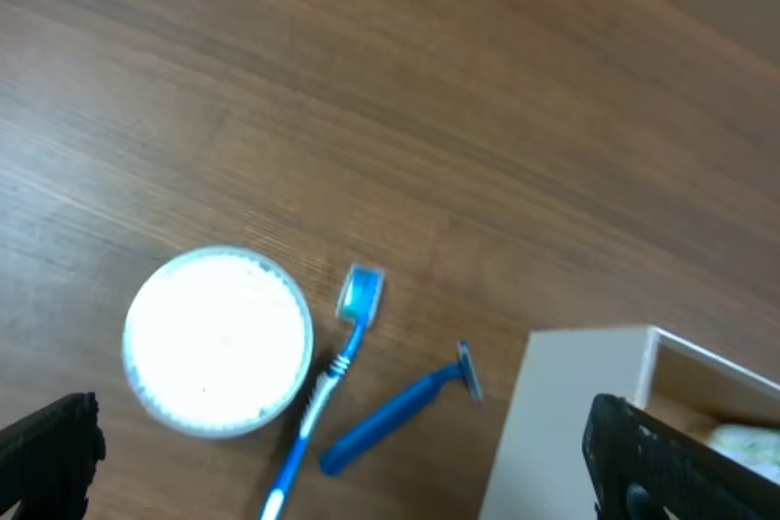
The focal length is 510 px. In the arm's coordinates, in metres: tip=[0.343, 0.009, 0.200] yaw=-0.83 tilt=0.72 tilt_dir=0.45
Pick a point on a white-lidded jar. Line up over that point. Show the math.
White-lidded jar: at (217, 341)
Going straight down, the gripper lands at: (267, 383)
Error right in the image ≈ -0.023 m
Error up in the image ≈ 0.018 m
Image right, in the arm's axes = (cos(yaw), sin(yaw)) = (cos(-0.83), sin(-0.83)) = (0.675, -0.738)
Image up, in the arm's axes = (-sin(yaw), cos(yaw)) = (0.738, 0.675)
Move = error right × image right + error up × image up = -0.023 × (0.675, -0.738) + 0.018 × (0.738, 0.675) = (-0.002, 0.029) m
New position = tip + move = (0.343, 0.009) + (-0.002, 0.029) = (0.341, 0.038) m
Distance to move = √((-0.002)² + 0.029²) = 0.029 m
Lined up before moving (within 0.02 m)? 0.029 ≥ 0.02, so no
